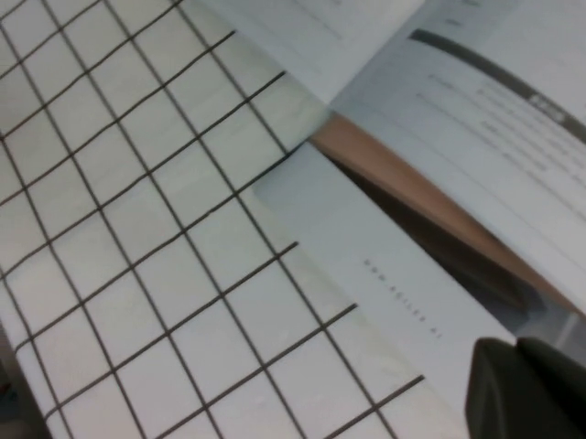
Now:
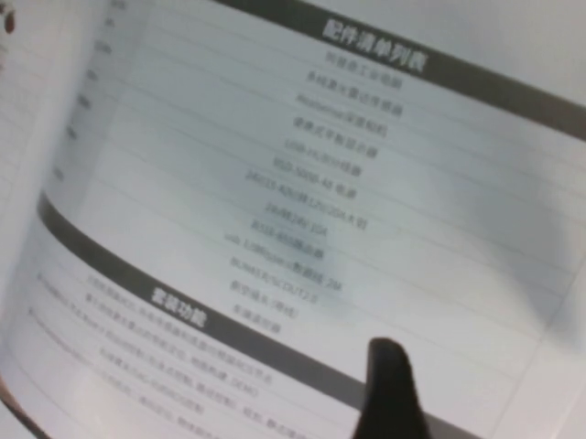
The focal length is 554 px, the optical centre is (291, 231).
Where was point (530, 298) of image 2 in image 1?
out of view
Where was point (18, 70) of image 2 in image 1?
out of view
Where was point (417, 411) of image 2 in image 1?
on the gripper
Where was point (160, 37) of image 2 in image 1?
out of view
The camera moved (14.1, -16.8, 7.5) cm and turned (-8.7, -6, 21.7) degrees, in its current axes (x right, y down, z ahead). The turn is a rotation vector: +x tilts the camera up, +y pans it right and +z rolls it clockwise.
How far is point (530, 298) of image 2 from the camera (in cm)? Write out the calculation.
In image 1: out of view, so can't triangulate
Depth ≈ 13.7 cm
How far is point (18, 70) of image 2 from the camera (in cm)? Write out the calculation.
In image 1: out of view, so can't triangulate
Depth ≈ 21.1 cm
